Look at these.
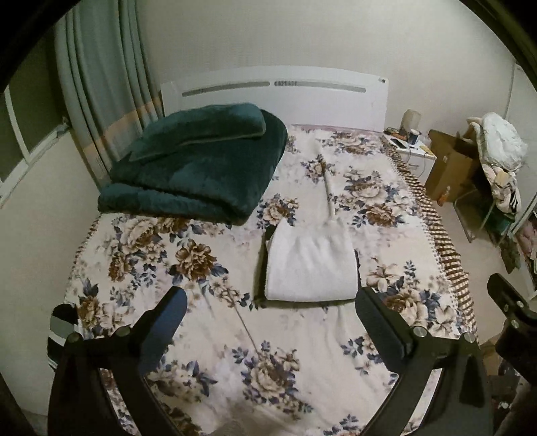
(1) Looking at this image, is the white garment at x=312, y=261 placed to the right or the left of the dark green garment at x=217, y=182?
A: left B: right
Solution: B
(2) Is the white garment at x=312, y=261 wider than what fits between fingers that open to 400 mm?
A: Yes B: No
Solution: B
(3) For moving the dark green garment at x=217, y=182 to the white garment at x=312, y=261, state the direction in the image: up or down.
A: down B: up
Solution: A
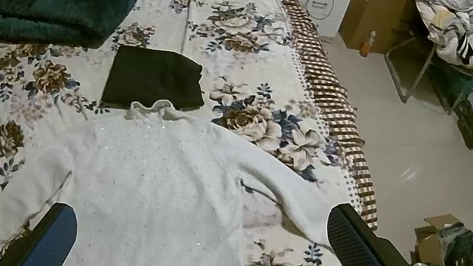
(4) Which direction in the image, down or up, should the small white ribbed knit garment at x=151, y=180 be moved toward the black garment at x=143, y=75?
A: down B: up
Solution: B
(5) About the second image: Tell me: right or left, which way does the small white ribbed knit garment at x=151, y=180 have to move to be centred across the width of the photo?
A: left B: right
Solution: B
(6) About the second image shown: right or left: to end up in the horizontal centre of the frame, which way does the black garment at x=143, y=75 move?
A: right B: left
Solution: A
